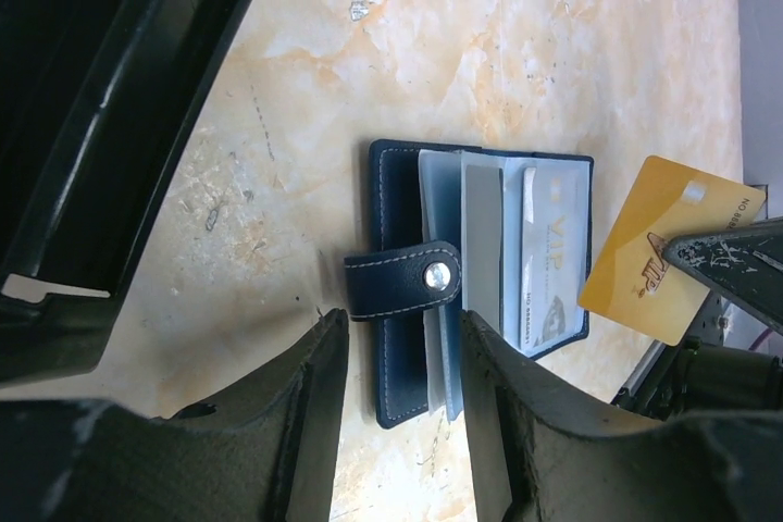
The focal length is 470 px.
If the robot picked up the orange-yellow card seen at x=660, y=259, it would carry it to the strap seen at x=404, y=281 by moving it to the left in the frame.
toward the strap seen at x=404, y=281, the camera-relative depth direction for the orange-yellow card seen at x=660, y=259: closer
